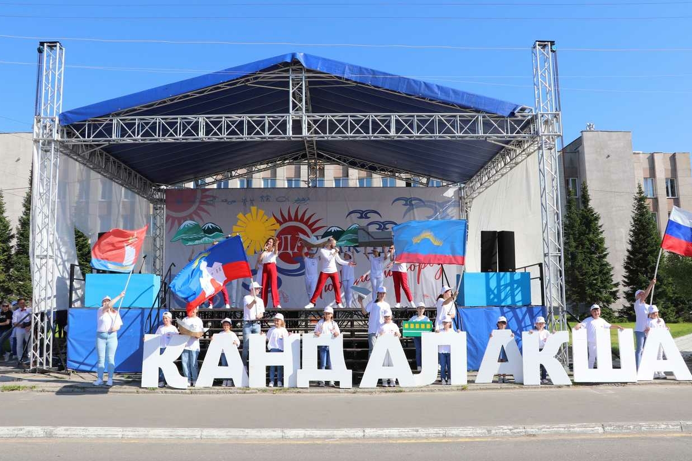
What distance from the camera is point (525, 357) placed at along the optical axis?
11.6 m

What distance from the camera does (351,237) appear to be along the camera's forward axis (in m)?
20.7

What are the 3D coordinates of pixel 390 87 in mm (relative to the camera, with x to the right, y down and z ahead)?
(1060, -3370, 14375)

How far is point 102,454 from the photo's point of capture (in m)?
6.36

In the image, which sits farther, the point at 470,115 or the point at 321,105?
the point at 321,105

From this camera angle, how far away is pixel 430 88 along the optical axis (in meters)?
14.4

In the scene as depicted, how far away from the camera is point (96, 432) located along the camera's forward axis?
7.37 m

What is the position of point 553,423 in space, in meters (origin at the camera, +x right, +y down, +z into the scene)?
(2.62, 2.44, 7.73)

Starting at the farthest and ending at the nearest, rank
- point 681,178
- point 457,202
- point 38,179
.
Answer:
point 681,178
point 457,202
point 38,179

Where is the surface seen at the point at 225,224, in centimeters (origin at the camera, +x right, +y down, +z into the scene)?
(-434, -20, 2199)

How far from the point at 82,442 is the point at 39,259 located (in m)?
7.98

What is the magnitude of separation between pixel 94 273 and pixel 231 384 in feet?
15.0

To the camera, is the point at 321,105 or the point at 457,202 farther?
the point at 457,202

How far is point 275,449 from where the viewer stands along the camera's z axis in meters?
6.69

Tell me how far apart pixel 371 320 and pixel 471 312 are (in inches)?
111

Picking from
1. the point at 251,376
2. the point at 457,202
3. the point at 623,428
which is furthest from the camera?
the point at 457,202

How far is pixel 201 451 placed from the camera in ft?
21.4

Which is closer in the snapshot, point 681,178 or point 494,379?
point 494,379

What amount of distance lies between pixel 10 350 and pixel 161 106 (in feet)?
26.2

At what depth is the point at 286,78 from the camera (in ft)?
47.3

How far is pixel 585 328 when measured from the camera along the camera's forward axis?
39.2 feet

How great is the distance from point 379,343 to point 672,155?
44.4 m

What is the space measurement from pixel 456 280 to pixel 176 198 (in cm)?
1034
